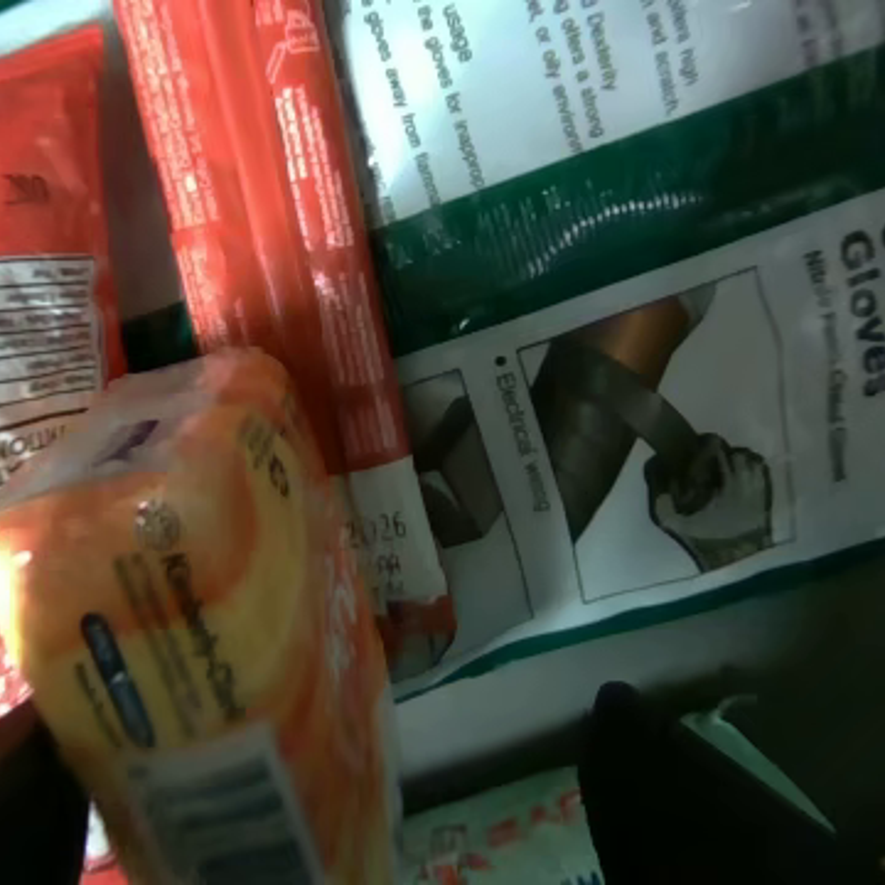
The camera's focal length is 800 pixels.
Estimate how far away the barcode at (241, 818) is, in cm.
7.7
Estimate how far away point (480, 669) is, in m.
0.147
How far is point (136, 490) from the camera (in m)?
0.068
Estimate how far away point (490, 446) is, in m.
0.127
